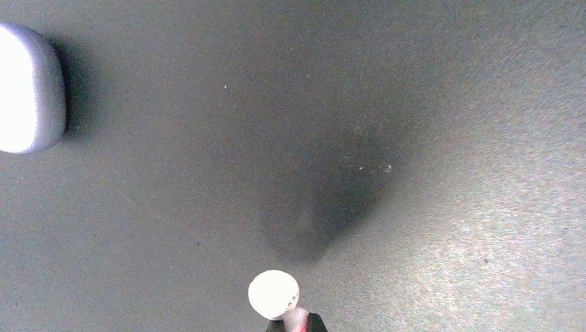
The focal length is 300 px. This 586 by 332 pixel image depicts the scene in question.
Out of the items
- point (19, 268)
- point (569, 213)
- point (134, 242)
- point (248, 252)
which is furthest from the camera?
point (19, 268)

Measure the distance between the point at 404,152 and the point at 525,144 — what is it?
36 mm

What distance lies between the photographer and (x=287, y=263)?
13.5cm

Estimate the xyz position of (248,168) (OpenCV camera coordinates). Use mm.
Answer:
(-18, 1, 131)

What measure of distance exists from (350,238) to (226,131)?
0.069 metres

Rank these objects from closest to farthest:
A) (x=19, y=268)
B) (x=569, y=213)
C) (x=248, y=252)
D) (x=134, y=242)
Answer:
(x=569, y=213), (x=248, y=252), (x=134, y=242), (x=19, y=268)

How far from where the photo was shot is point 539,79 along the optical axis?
0.089 metres

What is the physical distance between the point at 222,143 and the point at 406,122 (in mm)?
76

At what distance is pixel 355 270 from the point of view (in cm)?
12.4

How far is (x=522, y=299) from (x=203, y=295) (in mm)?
140

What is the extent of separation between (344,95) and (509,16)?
54 mm

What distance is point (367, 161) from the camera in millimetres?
112

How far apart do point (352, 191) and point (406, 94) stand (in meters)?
0.040

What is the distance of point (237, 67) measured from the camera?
12.2 centimetres

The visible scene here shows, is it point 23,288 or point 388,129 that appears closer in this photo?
point 388,129

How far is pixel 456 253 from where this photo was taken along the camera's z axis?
0.357ft

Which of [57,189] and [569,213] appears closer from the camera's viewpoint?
[569,213]

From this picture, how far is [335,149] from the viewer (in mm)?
116

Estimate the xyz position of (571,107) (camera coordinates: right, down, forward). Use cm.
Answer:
(8.4, -1.8, 8.8)

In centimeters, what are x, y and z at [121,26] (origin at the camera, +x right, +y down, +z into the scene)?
(-7.8, -6.5, 13.7)

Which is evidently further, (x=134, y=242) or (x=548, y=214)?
(x=134, y=242)

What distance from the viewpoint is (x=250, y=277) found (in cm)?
14.4

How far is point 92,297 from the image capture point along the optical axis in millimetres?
192
